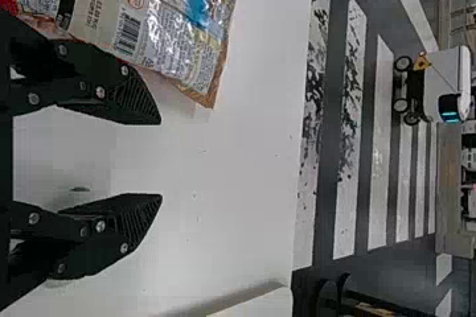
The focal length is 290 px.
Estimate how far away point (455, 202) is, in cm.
647.2
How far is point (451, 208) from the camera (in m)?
6.225
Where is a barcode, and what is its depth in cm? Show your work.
Pixel: (128, 28)
Endpoints: (124, 53), (131, 17)
Span in pixels = √((131 − 124)² + (53 − 17)²) = 37 px
Physical span ≈ 3.0 cm
Depth = focal length × physical span ÷ span in pixels = 290 × 3.0 ÷ 37 = 23.5 cm
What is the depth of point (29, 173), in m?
0.227
